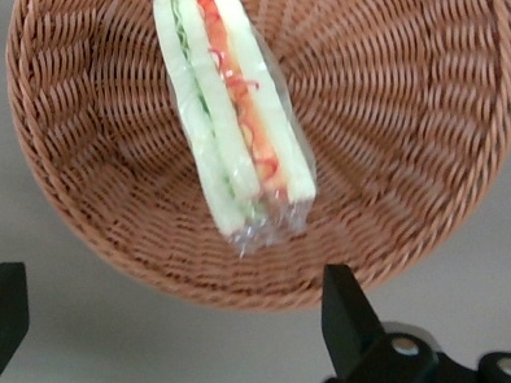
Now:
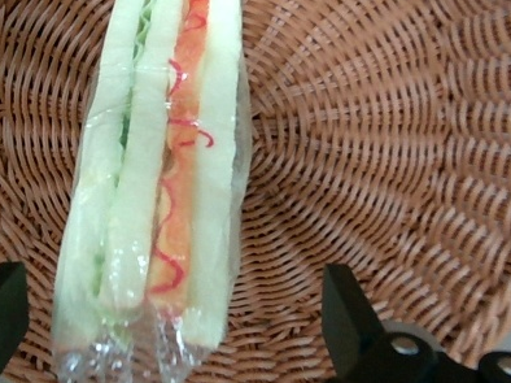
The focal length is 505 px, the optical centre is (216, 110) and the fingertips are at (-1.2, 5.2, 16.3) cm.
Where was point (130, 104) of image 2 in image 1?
[199, 87]
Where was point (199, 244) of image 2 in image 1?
[277, 144]
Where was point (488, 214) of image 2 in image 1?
[465, 111]
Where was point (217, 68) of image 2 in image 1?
[240, 40]
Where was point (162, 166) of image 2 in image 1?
[236, 113]
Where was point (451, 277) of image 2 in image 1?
[444, 162]
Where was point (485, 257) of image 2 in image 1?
[465, 143]
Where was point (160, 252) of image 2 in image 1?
[257, 159]
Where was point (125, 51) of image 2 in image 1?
[179, 57]
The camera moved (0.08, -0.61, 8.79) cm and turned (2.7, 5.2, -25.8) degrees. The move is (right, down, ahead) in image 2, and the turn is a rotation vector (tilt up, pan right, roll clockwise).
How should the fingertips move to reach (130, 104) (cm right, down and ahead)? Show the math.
In image 1: (199, 87)
Lens distortion: small
With the camera's turn undone = (199, 87) rotated by (-2.7, -5.2, 25.8) degrees = (161, 95)
Parallax in x = 161 - 130 = 31 px
Pixels from centre = 161 - 216 = -55 px
Depth = (focal length * move right - pixels from centre * move ahead) / parallax = (505 * 0.08 - (-55) * 8.79) / 31 = (40.4 - (-483.45)) / 31 = 523.85 / 31 = 16.9 cm
Right of the camera = (x - centre x) * depth / focal length = (130 - 216) * 16.9 / 505 = -2.9 cm
Down from the camera = (y - centre y) * depth / focal length = (104 - 110) * 16.9 / 505 = -0.2 cm
Offset = (right, down, depth) - fingertips = (-2.9, -0.2, 16.9) - (-1.2, 5.2, 16.3) = (-1.7, -5.4, 0.6) cm
Is that point where the fingertips would close? no
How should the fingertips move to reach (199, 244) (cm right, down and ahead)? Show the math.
In image 1: (277, 144)
Lens distortion: small
With the camera's turn undone = (277, 144) rotated by (-2.7, -5.2, 25.8) degrees = (206, 180)
Parallax in y = 180 - 244 = -64 px
Pixels from centre = 180 - 110 = 70 px
Depth = (focal length * move down - pixels from centre * move ahead) / parallax = (505 * (-0.61) - 70 * 8.79) / (-64) = (-308.05 - 615.3) / (-64) = -923.35 / (-64) = 14.4 cm
Right of the camera = (x - centre x) * depth / focal length = (199 - 216) * 14.4 / 505 = -0.5 cm
Down from the camera = (y - centre y) * depth / focal length = (244 - 110) * 14.4 / 505 = 3.8 cm
Offset = (right, down, depth) - fingertips = (-0.5, 3.8, 14.4) - (-1.2, 5.2, 16.3) = (0.7, -1.4, -1.9) cm
Is that point where the fingertips would close? maybe
